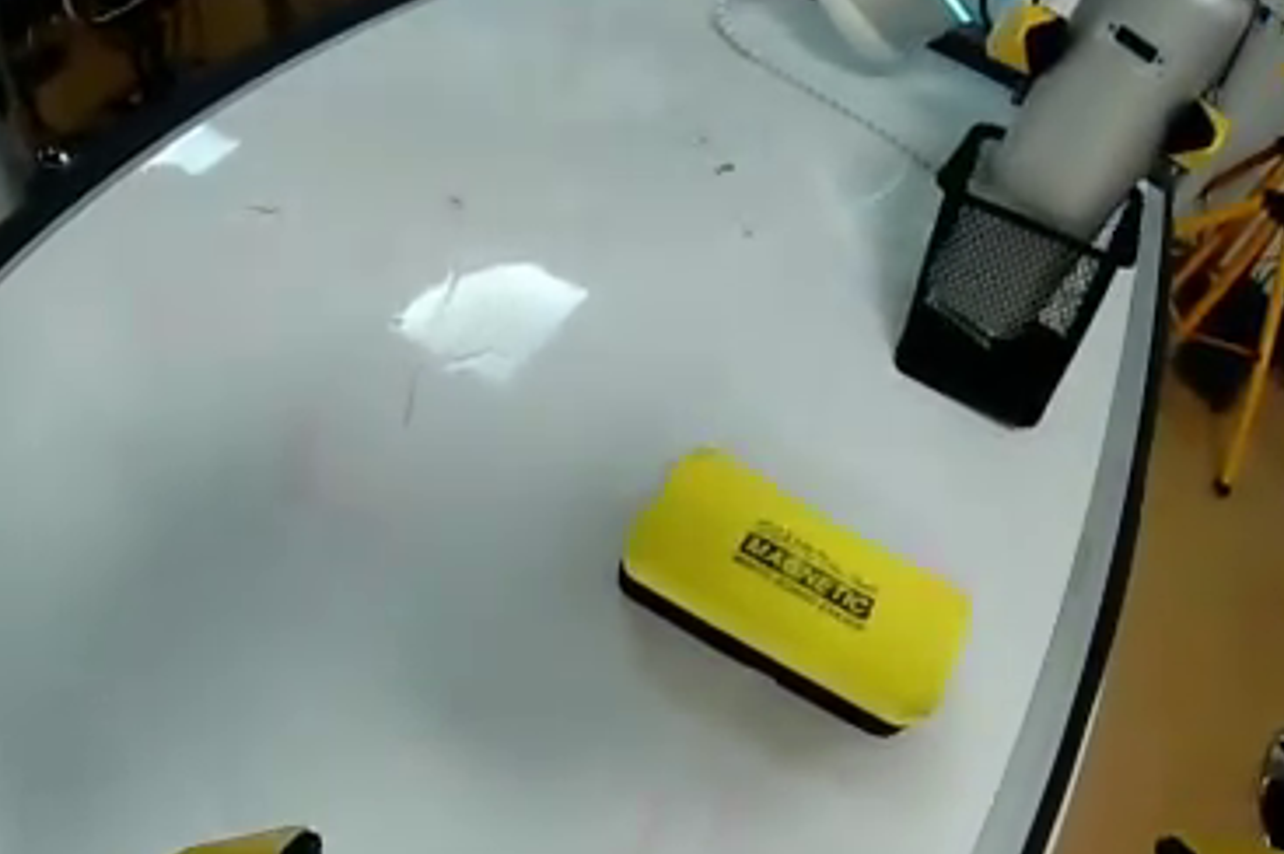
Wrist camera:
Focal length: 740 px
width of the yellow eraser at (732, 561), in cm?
~5.2 cm
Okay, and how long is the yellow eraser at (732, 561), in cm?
~10.8 cm
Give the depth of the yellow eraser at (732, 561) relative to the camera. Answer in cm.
~22.6 cm
